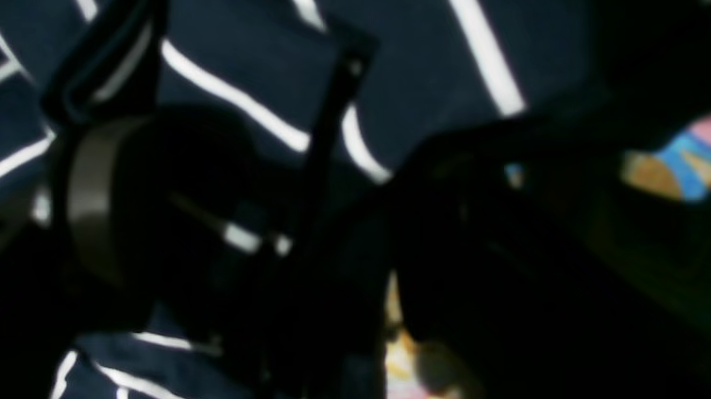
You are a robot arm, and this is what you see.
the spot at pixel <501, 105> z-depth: 105 millimetres
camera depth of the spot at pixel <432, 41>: 104 millimetres
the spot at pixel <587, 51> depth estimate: 103 millimetres
